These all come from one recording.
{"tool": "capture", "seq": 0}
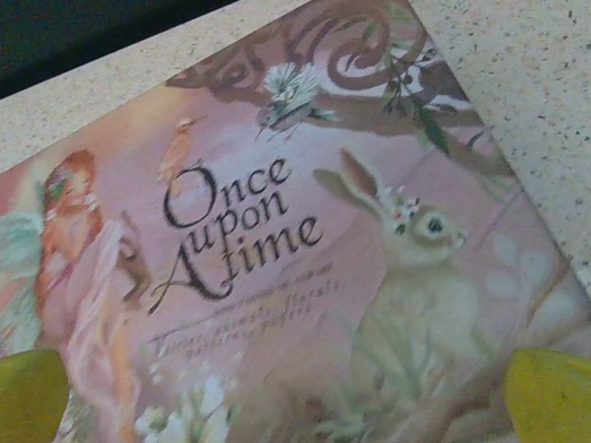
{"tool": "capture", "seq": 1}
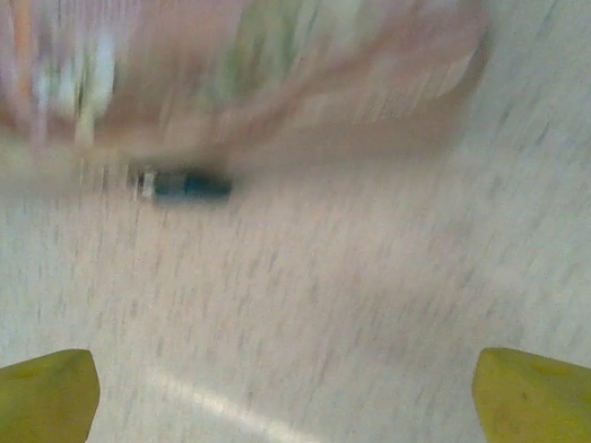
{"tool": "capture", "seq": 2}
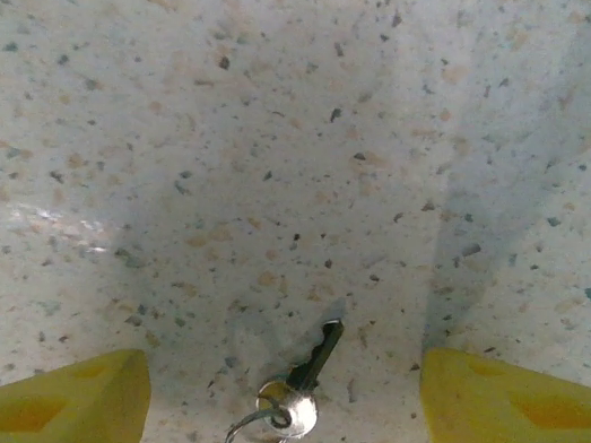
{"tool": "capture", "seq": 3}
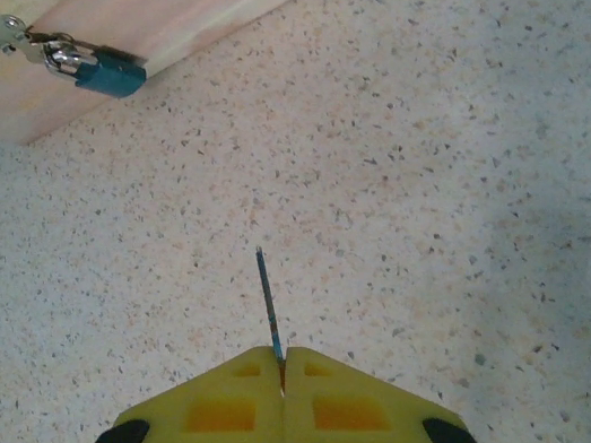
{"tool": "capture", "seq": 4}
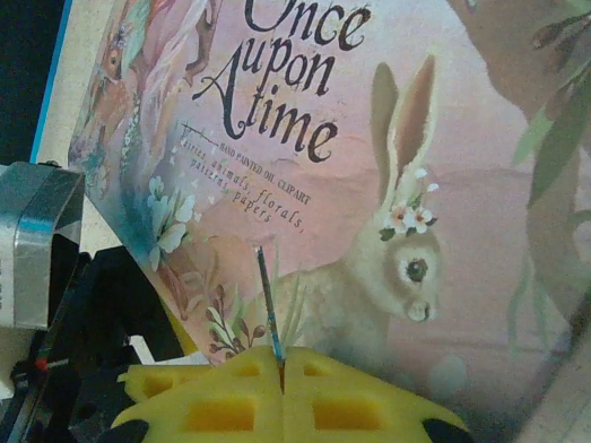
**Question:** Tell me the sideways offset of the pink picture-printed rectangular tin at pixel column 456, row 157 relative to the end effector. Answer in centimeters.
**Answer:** 3.3 centimeters right or so.

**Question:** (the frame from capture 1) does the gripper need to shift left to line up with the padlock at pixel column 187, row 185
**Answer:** Yes

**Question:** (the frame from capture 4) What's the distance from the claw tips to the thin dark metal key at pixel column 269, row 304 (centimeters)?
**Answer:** The gap is 2.1 centimeters.

